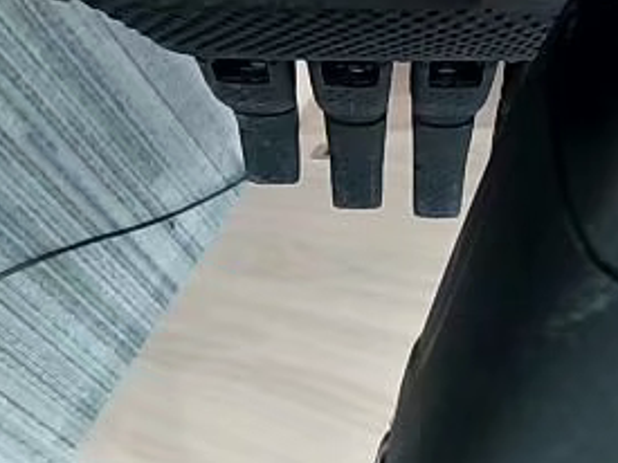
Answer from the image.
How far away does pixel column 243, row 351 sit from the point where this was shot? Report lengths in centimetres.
It's 62.8 centimetres away.
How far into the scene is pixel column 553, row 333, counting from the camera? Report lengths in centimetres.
Around 5.9 centimetres.
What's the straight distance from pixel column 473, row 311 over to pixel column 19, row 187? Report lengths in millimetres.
~706 millimetres
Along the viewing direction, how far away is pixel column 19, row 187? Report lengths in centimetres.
The camera is 70.9 centimetres from pixel column 19, row 187.
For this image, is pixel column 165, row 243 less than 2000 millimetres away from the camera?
yep
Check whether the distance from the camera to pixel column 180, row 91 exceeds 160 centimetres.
nope
